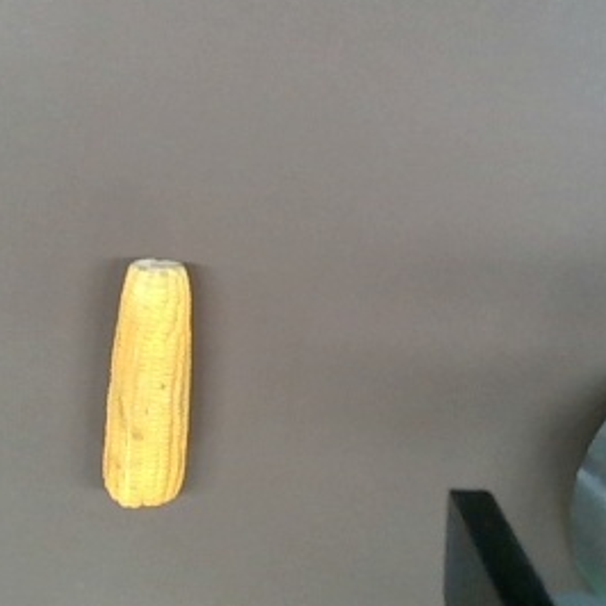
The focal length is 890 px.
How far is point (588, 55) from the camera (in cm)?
55.0
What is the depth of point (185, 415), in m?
0.545
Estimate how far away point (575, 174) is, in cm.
56.2
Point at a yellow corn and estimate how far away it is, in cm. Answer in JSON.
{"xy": [144, 456], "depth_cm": 53.2}
